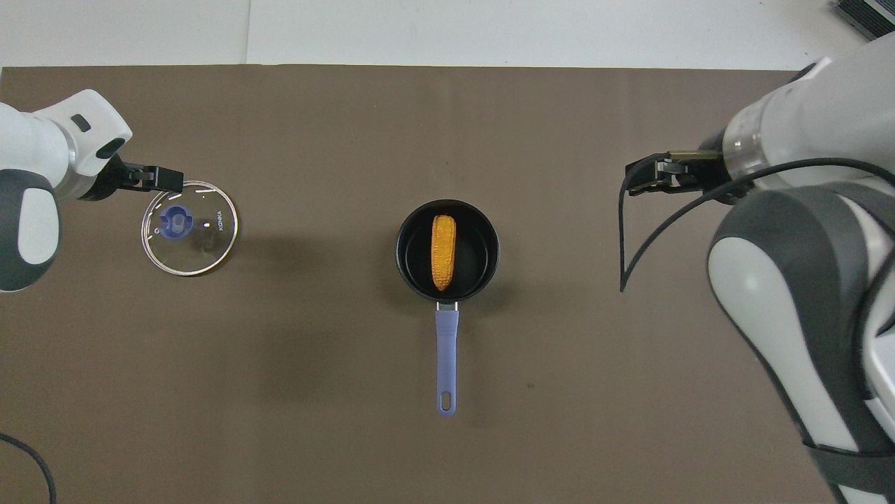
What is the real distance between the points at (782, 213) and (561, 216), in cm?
61.6
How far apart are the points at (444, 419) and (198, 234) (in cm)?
55.3
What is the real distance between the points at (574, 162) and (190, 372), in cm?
79.1
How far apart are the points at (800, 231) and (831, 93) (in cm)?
11.1
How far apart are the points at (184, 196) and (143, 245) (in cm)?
11.3
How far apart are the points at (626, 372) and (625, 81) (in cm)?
55.3
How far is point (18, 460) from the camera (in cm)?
81.5
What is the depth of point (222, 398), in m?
0.825
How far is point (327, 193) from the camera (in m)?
0.895
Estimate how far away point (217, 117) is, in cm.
91.3
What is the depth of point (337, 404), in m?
0.845
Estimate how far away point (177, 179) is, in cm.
66.8
